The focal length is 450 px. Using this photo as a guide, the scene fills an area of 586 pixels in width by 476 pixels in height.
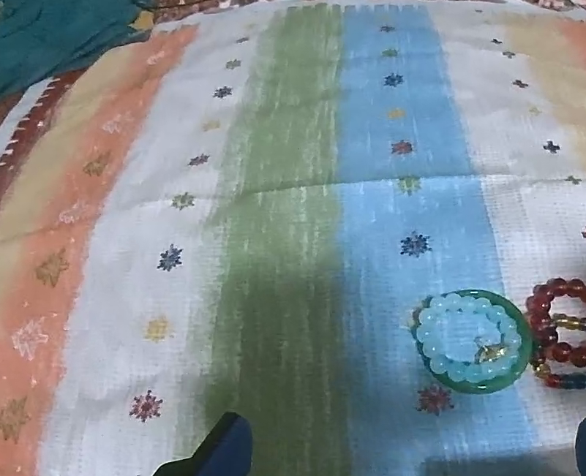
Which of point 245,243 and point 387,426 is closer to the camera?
point 387,426

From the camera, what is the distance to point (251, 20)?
61.2 centimetres

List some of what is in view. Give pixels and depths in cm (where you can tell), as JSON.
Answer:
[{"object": "teal cloth", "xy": [47, 15]}, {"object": "green bangle", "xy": [473, 342]}, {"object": "striped cloth", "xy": [289, 198], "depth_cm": 36.6}]

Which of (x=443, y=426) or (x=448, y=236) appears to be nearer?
(x=443, y=426)

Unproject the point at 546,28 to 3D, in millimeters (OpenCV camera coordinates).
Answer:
(341, -323, 529)

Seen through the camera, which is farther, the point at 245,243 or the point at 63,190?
the point at 63,190

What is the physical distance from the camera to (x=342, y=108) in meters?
0.438

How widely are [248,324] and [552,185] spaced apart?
267mm

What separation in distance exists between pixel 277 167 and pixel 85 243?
18.5 centimetres

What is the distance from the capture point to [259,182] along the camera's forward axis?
384 mm

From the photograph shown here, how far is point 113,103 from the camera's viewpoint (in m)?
0.527

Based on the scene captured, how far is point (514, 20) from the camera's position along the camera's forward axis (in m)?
0.549

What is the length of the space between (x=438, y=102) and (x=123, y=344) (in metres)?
0.361

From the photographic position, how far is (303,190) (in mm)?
369

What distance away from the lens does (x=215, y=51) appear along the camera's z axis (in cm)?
56.2

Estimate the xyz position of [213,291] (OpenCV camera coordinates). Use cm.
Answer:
(-5.8, 3.6, 31.8)

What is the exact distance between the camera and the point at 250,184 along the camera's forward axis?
383mm

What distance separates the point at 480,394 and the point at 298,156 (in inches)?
9.98
